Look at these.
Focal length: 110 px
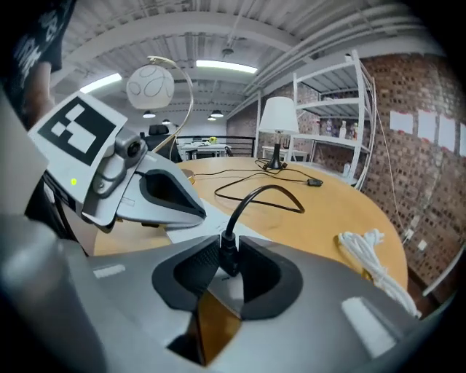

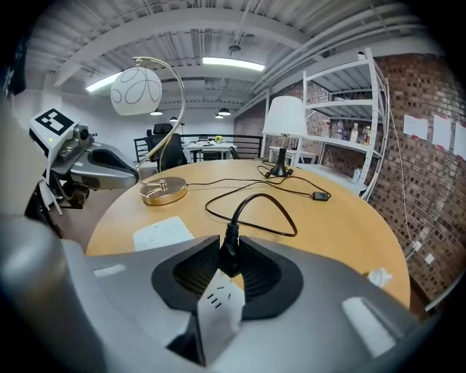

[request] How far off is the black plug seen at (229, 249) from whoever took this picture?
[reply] 3.7 inches.
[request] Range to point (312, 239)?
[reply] 6.8 inches.
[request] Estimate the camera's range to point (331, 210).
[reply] 10.0 inches.
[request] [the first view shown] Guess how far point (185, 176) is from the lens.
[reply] 5.5 inches.
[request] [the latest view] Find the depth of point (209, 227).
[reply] 8.1 inches.
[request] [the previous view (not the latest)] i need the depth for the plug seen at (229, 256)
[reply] 3.6 inches.
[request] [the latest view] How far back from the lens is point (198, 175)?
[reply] 18.2 inches.
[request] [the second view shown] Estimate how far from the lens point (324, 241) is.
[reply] 6.4 inches.
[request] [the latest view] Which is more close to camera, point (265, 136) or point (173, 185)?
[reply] Point (173, 185).
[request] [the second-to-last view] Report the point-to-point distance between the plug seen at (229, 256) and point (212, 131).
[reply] 222.5 inches.
